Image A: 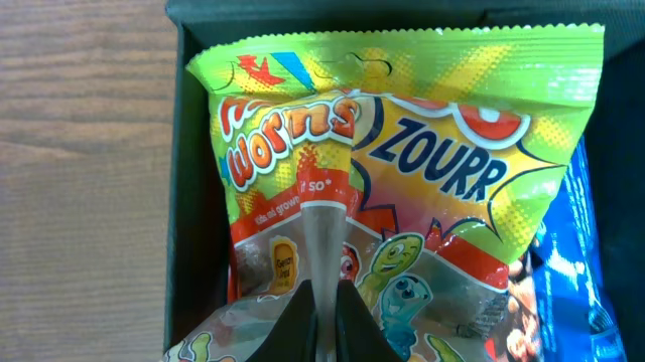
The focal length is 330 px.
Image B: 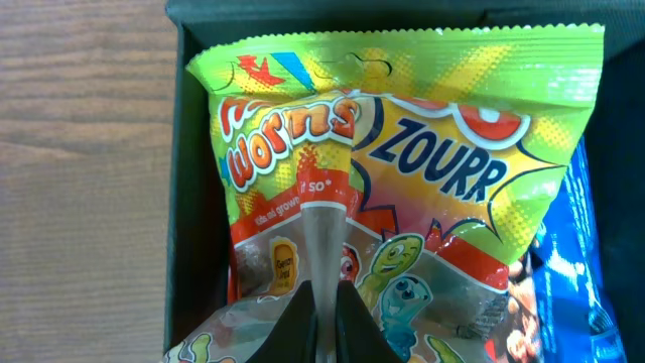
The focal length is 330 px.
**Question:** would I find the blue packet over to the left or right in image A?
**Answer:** right

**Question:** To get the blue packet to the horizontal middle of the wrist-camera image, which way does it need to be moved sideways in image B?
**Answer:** left

